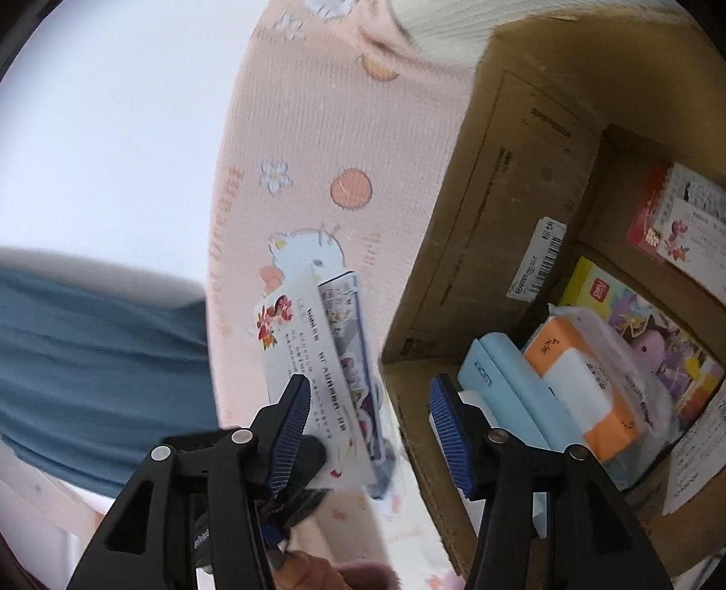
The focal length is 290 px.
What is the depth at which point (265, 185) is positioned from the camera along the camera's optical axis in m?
0.428

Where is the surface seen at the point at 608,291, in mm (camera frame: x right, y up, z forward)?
(225, 5, 194)

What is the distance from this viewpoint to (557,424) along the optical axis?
13.3 cm

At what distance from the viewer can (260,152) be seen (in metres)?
0.406

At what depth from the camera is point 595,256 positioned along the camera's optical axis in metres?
0.213

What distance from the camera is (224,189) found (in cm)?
42.6

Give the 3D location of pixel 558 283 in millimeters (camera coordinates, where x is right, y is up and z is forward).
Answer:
(202, 13, 249)

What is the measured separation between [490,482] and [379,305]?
444 mm

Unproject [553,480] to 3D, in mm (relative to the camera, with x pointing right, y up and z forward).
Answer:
(52, -50, 53)

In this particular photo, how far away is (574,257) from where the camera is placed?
23.4cm

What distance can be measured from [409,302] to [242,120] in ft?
1.350

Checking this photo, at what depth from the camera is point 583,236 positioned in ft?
0.734

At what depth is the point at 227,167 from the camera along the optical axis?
0.413 meters

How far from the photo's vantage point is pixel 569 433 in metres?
0.126

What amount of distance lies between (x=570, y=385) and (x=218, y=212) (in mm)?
524
